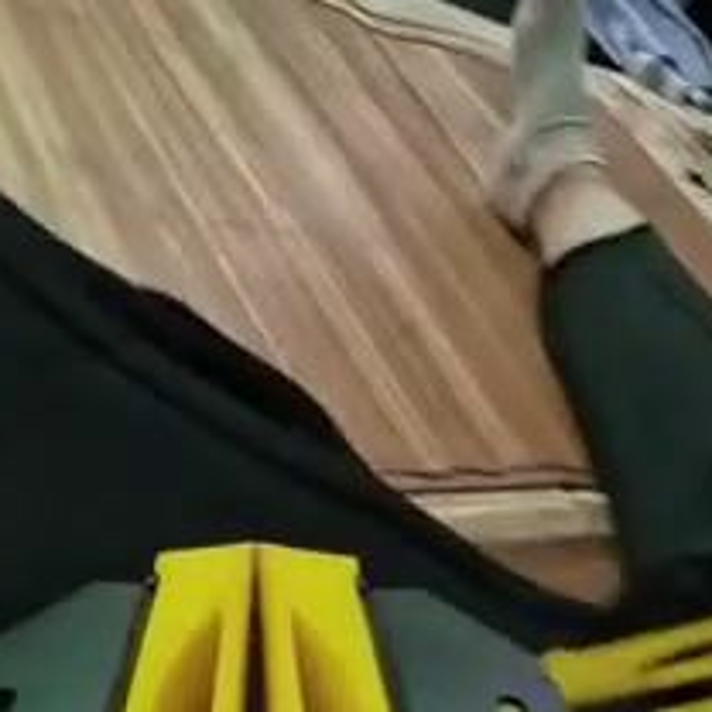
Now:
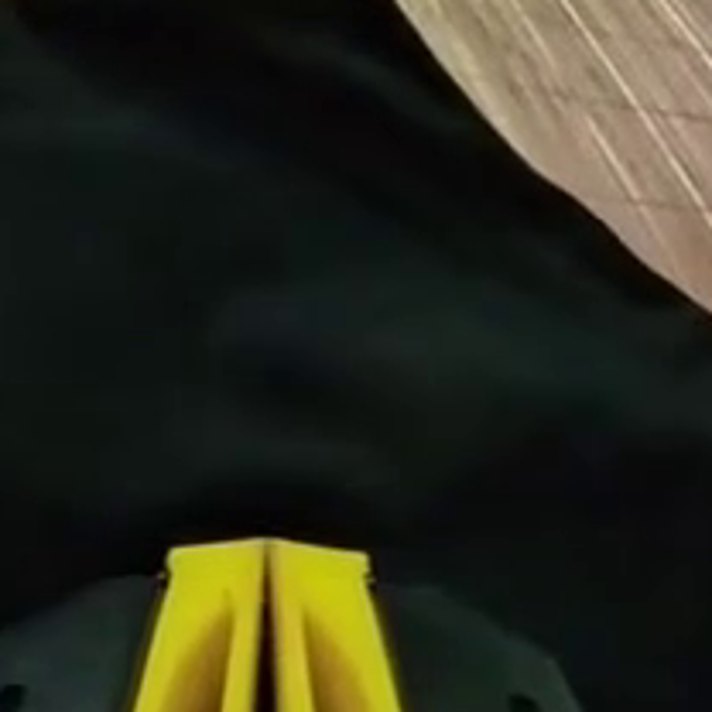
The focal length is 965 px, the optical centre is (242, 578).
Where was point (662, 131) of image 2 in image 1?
[214, 238]
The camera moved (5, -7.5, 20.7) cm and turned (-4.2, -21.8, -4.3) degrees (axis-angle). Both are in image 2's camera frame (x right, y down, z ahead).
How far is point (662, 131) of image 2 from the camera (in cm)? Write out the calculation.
Match in image 1: (214, 238)
Lens distortion: too large to triangulate
Estimated depth ≈ 39.0 cm
